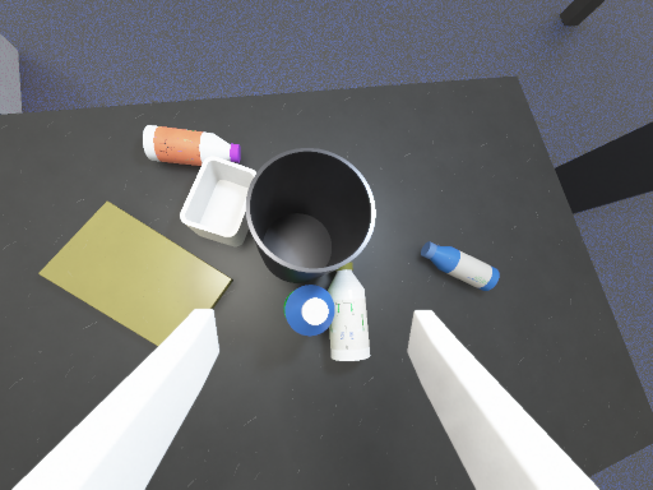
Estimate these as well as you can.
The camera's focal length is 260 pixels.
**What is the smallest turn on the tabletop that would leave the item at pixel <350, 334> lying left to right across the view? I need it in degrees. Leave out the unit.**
86

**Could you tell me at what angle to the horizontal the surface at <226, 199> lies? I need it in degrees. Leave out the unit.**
0

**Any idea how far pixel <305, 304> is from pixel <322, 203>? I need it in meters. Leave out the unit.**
0.176

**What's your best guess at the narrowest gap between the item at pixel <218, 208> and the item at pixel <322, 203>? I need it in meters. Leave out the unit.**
0.025

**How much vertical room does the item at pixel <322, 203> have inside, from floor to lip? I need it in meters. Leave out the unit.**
0.207

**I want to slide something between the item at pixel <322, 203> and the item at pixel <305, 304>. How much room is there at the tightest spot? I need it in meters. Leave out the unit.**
0.007

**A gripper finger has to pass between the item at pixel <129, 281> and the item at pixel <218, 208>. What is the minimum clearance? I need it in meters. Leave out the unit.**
0.031

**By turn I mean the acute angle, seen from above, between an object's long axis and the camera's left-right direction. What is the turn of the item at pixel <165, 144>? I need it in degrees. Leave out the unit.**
2

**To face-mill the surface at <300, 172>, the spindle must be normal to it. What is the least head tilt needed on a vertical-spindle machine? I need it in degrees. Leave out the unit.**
90

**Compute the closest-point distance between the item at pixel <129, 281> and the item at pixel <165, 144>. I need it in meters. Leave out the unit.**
0.091

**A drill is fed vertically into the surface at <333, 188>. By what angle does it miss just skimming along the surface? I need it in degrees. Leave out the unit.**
0

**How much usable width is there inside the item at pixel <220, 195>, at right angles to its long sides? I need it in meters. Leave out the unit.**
0.071

